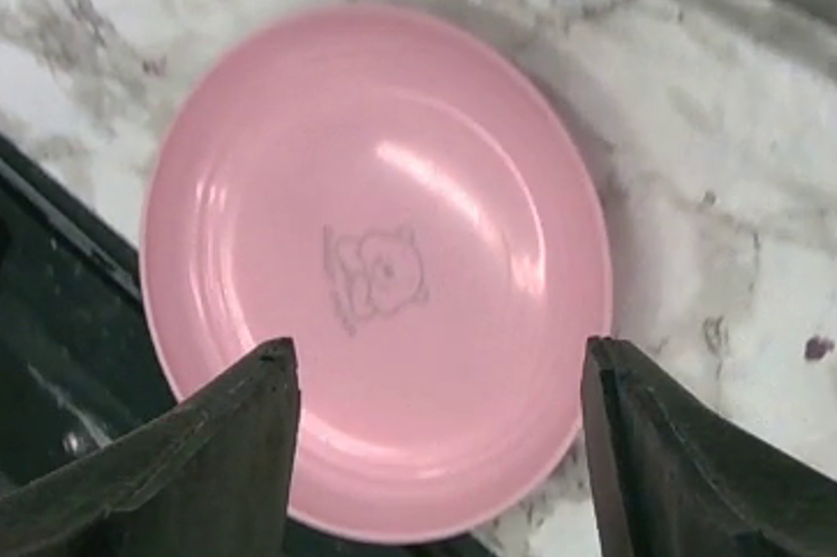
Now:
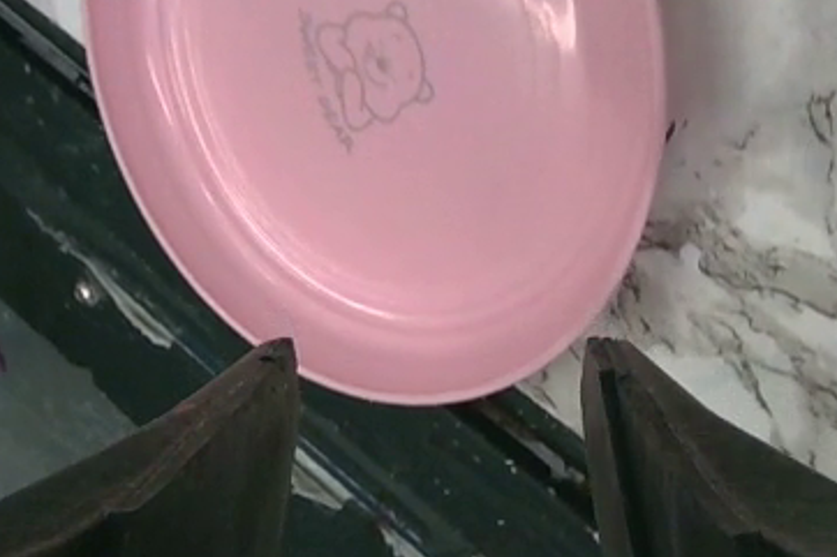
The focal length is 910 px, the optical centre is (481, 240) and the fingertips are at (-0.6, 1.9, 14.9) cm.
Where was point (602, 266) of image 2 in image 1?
[554, 435]
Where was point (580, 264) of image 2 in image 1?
[535, 433]
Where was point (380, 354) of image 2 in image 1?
[357, 499]
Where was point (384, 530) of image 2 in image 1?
out of view
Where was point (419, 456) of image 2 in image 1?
out of view
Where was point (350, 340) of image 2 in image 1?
[332, 487]
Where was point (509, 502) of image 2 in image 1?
out of view
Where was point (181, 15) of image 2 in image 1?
[219, 217]
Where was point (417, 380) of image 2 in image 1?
[387, 521]
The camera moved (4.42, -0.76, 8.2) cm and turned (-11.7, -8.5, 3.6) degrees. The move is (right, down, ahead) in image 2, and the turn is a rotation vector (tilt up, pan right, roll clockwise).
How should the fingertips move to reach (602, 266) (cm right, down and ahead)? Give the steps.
In image 1: (554, 435)
Lens distortion: small
With the camera's turn undone = (554, 435) rotated by (11.7, 8.5, -3.6) degrees = (696, 239)
Parallax in x = 696 − 602 = 94 px
Pixels from centre = 696 − 481 = 215 px
Depth = (focal length × move right − pixels from centre × move ahead) ÷ parallax = (910 × 4.42 − 215 × 8.2) ÷ 94 = (4022.2 − 1763) ÷ 94 = 2259.2 ÷ 94 = 24.0 cm
Right of the camera = (x − centre x) × depth ÷ focal length = (602 − 481) × 24.0 ÷ 910 = 3.2 cm
Down from the camera = (y − centre y) × depth ÷ focal length = (266 − 240) × 24.0 ÷ 910 = 0.7 cm
From the fingertips = (right, down, depth) − fingertips = (3.2, 0.7, 24.0) − (-0.6, 1.9, 14.9) = (3.8, -1.2, 9.1) cm
Is that point where the fingertips would close? no
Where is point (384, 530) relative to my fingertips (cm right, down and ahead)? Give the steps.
In image 1: out of view, so can't triangulate
Estimated depth ≈ 33.9 cm
Right of the camera = (x − centre x) × depth ÷ focal length = (384 − 481) × 33.9 ÷ 910 = -3.6 cm
Down from the camera = (y − centre y) × depth ÷ focal length = (530 − 240) × 33.9 ÷ 910 = 10.8 cm
From the fingertips = (right, down, depth) − fingertips = (-3.6, 10.8, 33.9) − (-0.6, 1.9, 14.9) = (-3.0, 8.9, 19.0) cm
Is that point where the fingertips would close? no
